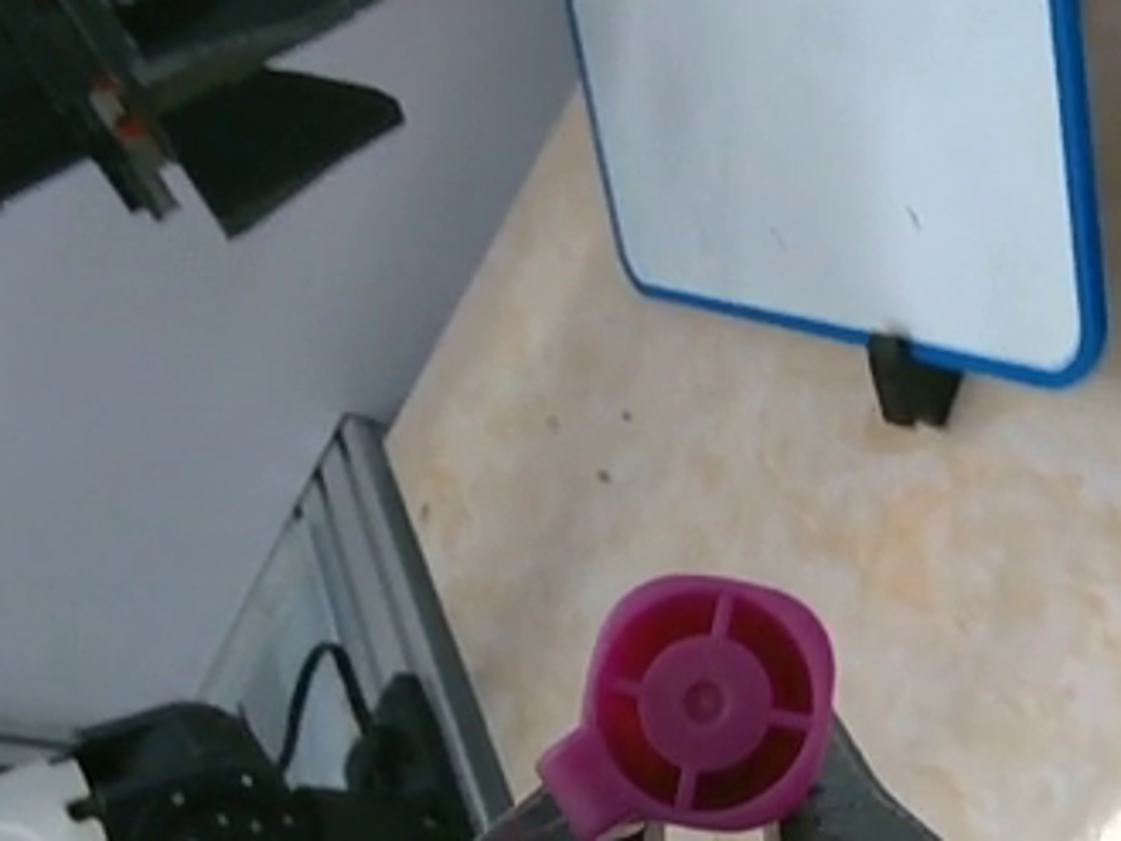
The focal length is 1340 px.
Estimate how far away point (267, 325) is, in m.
0.743
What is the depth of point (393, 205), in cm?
72.9
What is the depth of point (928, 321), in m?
0.389
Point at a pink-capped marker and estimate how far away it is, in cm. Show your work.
Position in the image: (703, 730)
Endpoints: (686, 577), (686, 825)
Span in pixels = 825 - 577 = 248 px
True span ≈ 1.7 cm
Depth = focal length × true span / span in pixels = 1340 × 1.7 / 248 = 9.2 cm
